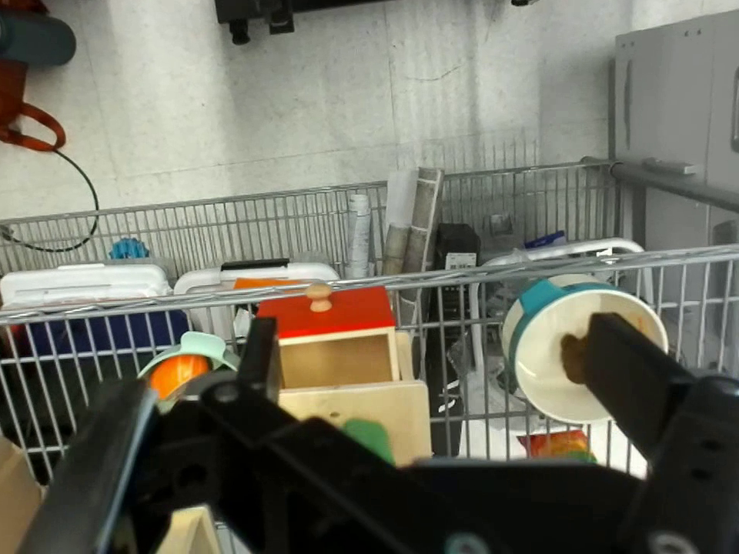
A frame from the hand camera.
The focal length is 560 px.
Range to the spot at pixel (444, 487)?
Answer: About 9.0 centimeters
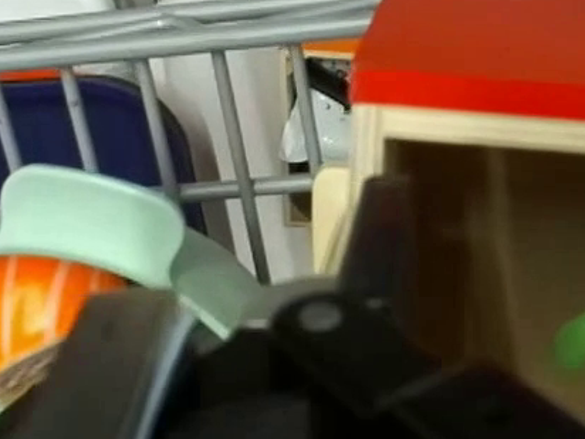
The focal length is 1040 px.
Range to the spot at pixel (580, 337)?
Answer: About 14.3 centimeters
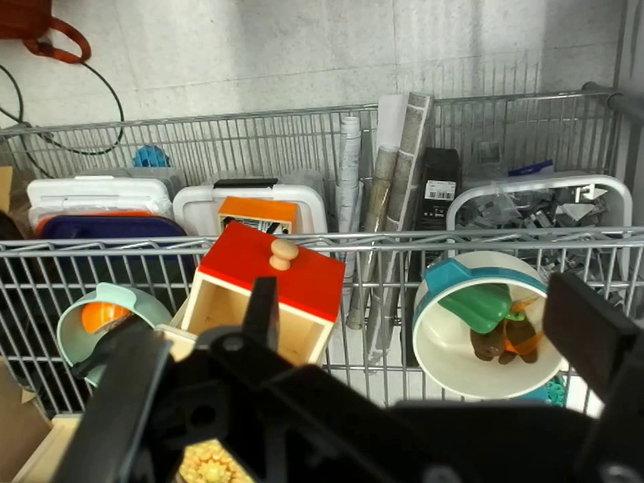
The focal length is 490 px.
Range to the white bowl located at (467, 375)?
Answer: About 43.8 centimeters
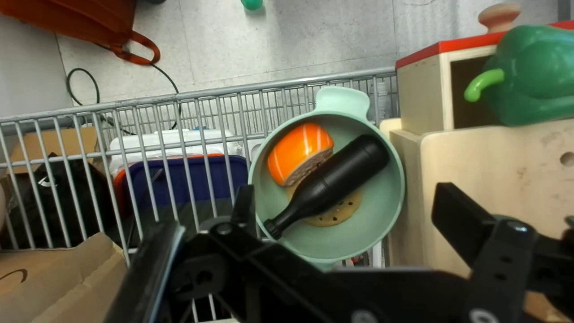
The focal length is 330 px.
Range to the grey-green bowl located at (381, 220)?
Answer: About 26.2 centimeters
